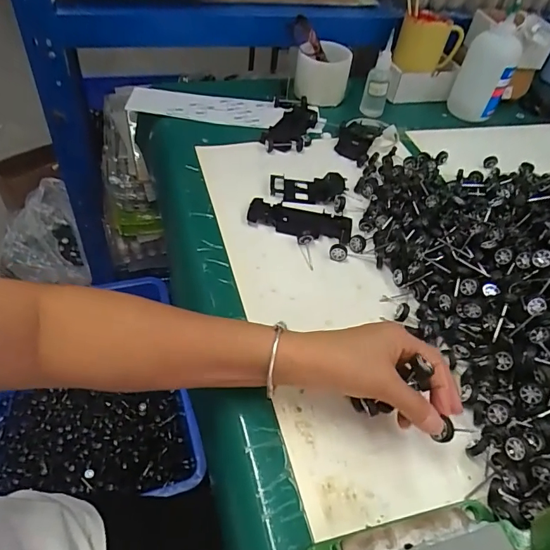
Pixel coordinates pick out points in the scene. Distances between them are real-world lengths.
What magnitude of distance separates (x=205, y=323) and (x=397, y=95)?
1.942 ft

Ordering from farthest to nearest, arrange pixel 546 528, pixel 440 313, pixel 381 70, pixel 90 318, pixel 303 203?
pixel 381 70 → pixel 303 203 → pixel 440 313 → pixel 90 318 → pixel 546 528

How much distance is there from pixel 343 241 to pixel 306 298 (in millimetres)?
93

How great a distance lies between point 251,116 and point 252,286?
34.6 cm

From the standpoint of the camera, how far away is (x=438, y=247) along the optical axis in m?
0.481

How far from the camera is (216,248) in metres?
0.500

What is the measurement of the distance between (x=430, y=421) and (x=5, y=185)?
1.500 m

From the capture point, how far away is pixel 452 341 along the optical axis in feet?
1.429

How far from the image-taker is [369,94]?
70.0cm

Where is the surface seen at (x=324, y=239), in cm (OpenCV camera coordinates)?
(5.8, -4.1, 52.1)

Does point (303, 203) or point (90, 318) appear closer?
point (90, 318)

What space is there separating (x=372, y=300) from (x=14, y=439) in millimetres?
1006

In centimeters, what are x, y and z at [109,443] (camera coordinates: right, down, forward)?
(-35.4, 35.9, 95.6)

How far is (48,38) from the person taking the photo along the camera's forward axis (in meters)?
0.702

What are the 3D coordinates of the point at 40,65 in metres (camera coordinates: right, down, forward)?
(-0.372, -0.333, 0.712)

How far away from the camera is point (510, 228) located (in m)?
0.522

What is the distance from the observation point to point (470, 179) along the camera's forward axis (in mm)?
599

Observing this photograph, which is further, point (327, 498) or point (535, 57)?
point (535, 57)

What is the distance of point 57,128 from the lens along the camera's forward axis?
772 millimetres

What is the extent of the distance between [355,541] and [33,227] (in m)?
1.159

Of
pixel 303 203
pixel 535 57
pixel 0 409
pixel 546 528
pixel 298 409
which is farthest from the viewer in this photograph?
pixel 0 409

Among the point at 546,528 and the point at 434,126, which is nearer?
the point at 546,528

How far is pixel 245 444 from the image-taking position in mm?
364
